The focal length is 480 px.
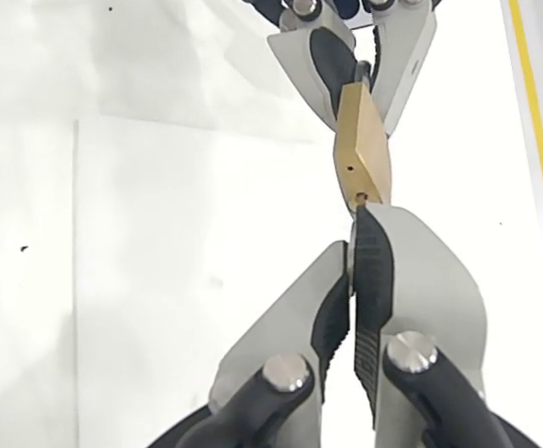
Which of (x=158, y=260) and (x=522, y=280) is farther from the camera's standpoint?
(x=522, y=280)

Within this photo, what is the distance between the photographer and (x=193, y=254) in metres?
0.287

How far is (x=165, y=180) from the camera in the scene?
0.943 ft

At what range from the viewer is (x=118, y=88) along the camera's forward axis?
11.14 inches

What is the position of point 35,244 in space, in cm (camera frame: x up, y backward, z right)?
(-1.0, -24.9, -11.7)

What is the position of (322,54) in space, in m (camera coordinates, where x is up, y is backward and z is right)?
(0.061, -0.172, 0.019)

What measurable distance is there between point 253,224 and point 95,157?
101mm

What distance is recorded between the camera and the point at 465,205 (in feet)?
1.398

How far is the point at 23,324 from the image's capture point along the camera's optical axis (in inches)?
9.44

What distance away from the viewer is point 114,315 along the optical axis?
0.853ft

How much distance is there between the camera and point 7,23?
260 millimetres

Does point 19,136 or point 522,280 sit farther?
point 522,280

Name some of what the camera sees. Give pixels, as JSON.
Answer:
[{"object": "small brass padlock", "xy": [361, 159]}]

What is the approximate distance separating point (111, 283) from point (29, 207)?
55 millimetres

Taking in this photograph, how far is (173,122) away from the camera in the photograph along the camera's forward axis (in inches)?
11.67

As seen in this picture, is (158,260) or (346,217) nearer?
(158,260)

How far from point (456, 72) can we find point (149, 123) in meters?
0.316

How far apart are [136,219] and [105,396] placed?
95 mm
